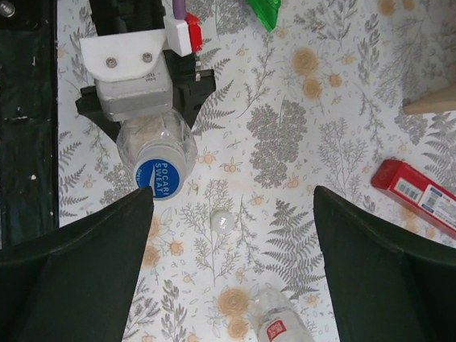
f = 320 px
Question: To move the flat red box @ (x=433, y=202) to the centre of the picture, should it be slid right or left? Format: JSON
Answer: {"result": "left"}

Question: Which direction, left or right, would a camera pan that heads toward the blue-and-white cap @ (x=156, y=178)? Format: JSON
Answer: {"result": "left"}

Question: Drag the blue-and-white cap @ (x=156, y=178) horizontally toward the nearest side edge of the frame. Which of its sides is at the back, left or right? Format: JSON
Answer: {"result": "right"}

